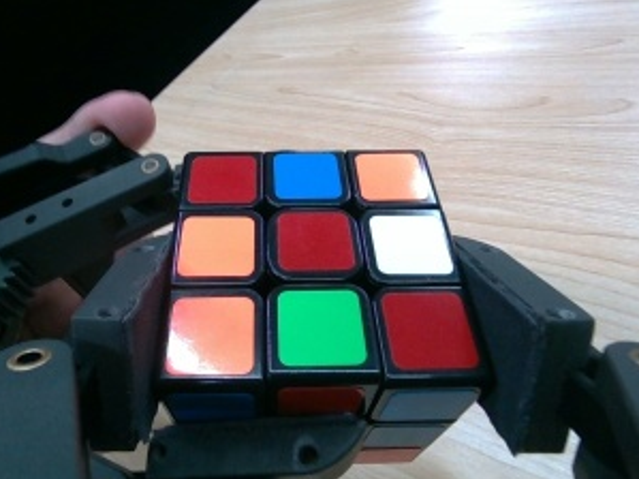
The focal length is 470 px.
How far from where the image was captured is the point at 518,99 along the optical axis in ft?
1.00

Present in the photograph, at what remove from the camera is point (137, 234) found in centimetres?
12.2

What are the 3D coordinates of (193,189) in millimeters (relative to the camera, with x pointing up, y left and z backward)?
(10, 26, -93)

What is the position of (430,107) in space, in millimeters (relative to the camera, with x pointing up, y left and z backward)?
(90, -75, -329)

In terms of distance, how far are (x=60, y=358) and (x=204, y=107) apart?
41.8 cm

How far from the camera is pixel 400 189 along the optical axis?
0.09 m

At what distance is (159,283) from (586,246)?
0.697 feet

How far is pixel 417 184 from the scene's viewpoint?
0.10 meters

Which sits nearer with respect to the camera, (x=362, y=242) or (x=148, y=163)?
(x=362, y=242)

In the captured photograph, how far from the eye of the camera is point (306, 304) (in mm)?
76

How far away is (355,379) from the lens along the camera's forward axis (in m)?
0.07

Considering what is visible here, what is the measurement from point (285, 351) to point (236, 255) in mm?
20

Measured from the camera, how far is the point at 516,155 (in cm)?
27.6

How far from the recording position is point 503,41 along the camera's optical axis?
0.35 m

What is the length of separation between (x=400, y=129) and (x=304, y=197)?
250mm

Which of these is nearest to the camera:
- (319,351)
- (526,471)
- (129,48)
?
(319,351)

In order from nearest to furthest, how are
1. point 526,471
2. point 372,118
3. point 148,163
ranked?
point 148,163 → point 526,471 → point 372,118

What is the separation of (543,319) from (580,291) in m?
0.17

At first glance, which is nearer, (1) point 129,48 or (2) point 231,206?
(2) point 231,206

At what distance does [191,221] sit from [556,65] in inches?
12.19

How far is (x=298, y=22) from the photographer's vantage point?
0.50 meters

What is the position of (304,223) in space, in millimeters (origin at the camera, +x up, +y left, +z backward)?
(3, 3, -85)

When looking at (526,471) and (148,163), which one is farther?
(526,471)
